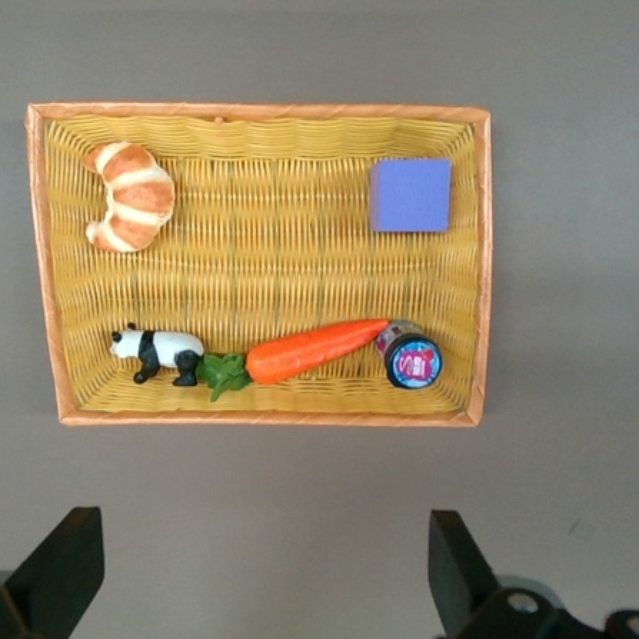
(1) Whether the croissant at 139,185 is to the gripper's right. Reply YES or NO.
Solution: NO
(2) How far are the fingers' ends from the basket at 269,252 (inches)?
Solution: Estimated at 16.0 in.
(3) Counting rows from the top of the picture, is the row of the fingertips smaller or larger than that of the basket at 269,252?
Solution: The row number is larger for the fingertips.
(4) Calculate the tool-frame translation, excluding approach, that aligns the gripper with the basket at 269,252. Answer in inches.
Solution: The gripper should go 0.8 in to the left and 4.3 in up.
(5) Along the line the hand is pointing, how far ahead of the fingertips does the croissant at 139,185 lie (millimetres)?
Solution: I'd say 337 mm.
